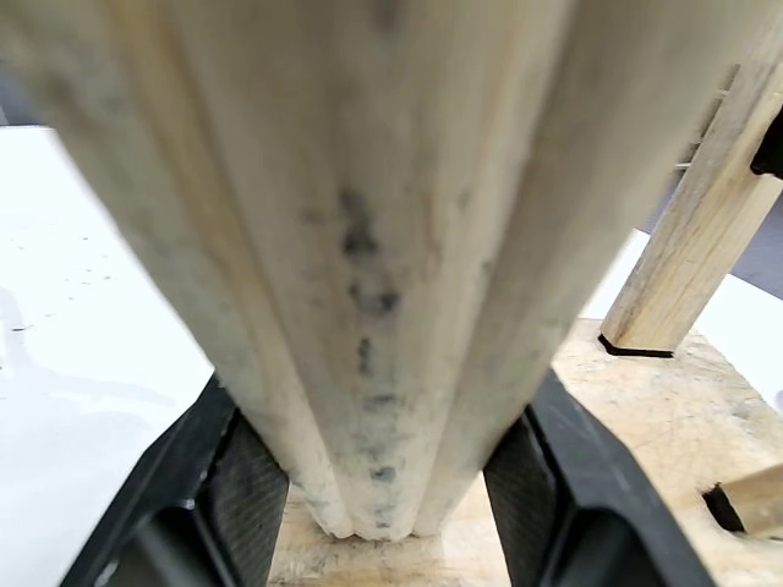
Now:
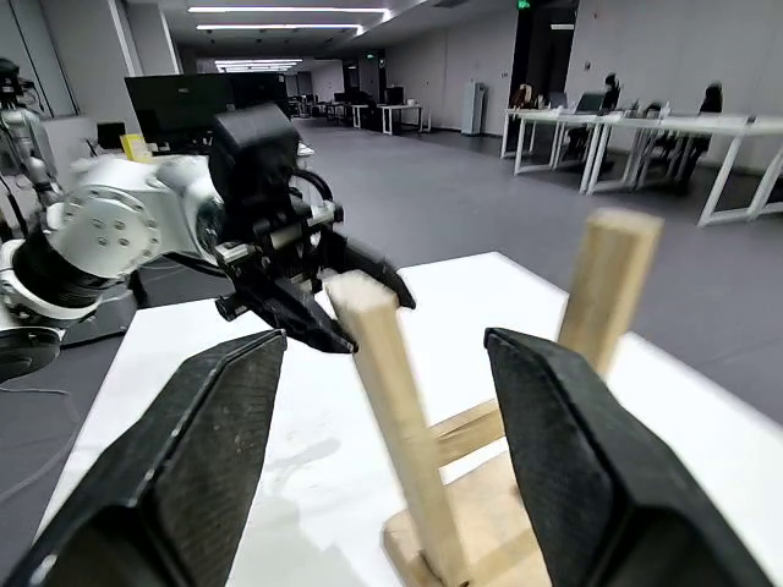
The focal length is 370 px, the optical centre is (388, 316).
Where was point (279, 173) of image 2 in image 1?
moved
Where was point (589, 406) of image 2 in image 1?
on the gripper
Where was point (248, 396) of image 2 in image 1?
on the gripper
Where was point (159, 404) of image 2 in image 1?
on the gripper
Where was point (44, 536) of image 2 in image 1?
on the gripper
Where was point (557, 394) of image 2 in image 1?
on the gripper
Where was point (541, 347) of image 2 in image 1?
on the gripper
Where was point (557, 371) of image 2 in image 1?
on the gripper
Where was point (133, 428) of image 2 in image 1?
on the gripper
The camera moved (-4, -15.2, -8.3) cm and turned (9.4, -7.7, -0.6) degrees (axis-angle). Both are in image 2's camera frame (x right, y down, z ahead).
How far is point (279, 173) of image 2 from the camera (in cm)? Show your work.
Same point in image 1: it moved, so can't triangulate
Estimated depth: about 21.7 cm
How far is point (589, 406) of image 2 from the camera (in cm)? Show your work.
Same point in image 1: it moves with the camera, so can't triangulate
Estimated depth: about 6.1 cm
